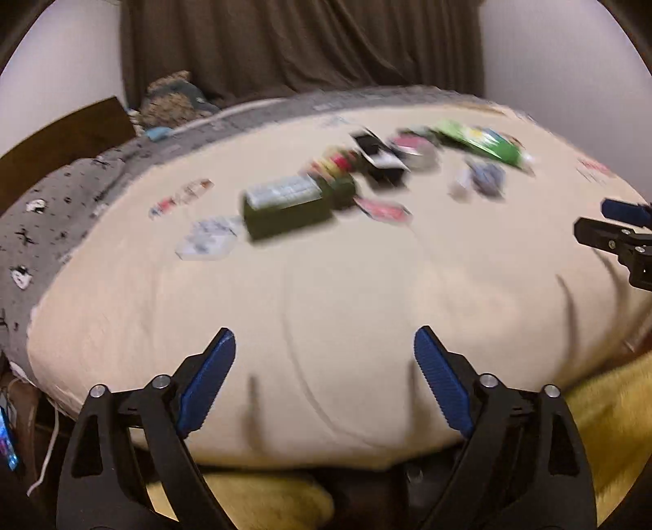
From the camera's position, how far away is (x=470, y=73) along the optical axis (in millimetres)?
1199

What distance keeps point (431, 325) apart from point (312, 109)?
0.737m

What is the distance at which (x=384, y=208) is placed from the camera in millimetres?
221

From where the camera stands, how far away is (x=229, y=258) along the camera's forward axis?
20.0 centimetres

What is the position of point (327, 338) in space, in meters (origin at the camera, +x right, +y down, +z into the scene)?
(0.001, 0.044, 0.140)

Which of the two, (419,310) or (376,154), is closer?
(419,310)

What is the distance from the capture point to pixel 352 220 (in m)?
0.213

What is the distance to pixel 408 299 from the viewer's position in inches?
5.81

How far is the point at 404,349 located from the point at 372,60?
1.656m

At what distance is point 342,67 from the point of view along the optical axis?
1.204m

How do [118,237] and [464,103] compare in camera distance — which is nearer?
[118,237]

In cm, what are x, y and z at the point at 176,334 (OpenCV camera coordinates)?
(-10.9, 5.2, 15.4)

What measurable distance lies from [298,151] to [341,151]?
133mm

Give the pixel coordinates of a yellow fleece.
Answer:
(611, 408)

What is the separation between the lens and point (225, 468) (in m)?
0.101

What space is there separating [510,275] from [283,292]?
0.161 m

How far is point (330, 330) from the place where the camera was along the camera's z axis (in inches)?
5.64

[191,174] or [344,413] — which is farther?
[191,174]
